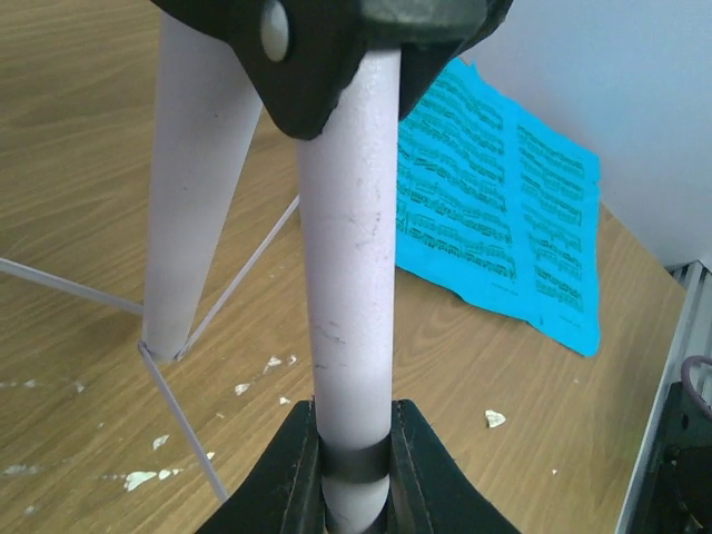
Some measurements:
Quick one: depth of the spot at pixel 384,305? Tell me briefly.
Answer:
The camera is 6.8 centimeters from the spot at pixel 384,305.
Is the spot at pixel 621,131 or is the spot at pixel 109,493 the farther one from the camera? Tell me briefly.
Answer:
The spot at pixel 621,131 is farther.
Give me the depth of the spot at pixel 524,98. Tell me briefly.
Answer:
Estimated at 55.1 centimeters.
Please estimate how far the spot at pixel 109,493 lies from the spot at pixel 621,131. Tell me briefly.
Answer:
Looks like 59.1 centimeters.
